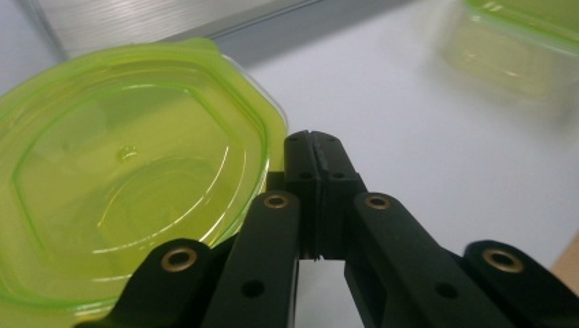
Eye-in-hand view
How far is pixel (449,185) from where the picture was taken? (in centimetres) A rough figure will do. ~18 centimetres
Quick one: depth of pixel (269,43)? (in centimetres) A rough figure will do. ~23 centimetres
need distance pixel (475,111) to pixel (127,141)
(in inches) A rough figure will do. ~9 inches
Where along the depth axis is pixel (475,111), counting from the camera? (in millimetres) ~212 millimetres
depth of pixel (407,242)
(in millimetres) ~63 millimetres
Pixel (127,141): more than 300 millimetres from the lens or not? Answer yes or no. No
